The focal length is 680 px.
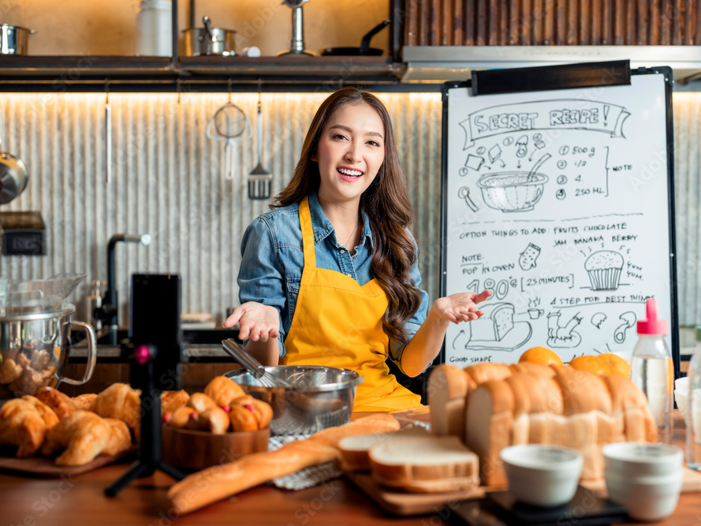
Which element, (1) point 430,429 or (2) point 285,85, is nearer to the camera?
(1) point 430,429

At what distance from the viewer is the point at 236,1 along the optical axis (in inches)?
131

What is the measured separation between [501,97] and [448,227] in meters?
0.56

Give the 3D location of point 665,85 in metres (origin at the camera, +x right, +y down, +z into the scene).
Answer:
(1.18, -0.67, 2.53)

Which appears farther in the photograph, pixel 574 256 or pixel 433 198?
pixel 433 198

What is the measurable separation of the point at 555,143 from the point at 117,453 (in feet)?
6.74

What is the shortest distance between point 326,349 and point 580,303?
115cm

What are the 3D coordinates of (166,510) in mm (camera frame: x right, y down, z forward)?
(-244, 329, 907)

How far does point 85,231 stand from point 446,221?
187 centimetres

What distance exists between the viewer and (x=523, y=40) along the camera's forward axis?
2938 millimetres

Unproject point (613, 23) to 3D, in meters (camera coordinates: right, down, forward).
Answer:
(1.14, -1.04, 2.92)

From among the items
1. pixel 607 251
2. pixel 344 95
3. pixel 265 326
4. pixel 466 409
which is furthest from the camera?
pixel 607 251

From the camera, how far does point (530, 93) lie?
8.71ft

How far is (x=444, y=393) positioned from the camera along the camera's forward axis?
107 cm

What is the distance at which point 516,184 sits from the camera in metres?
2.62

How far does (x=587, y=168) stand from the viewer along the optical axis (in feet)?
8.42

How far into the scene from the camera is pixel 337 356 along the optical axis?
1836 millimetres

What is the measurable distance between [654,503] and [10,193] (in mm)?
3188

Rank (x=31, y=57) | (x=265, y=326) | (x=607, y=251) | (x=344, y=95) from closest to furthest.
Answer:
(x=265, y=326) → (x=344, y=95) → (x=607, y=251) → (x=31, y=57)

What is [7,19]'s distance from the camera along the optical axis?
3372 mm

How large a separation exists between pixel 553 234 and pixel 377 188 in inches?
34.1

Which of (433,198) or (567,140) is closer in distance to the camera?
(567,140)

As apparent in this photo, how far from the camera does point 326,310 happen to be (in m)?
1.83
